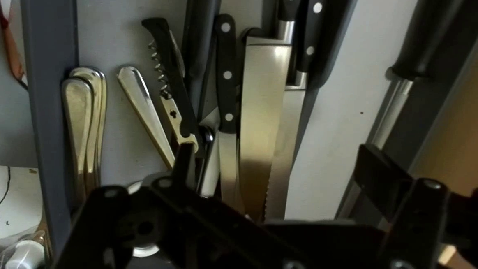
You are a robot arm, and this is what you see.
The estimated depth of the riveted knife handle at pixel (225, 22) from the camera is 24 cm.
The span of the riveted knife handle at pixel (225, 22) from edge to edge is 2 cm.
Along its longest axis, the riveted knife handle at pixel (225, 22) measures 10 cm.
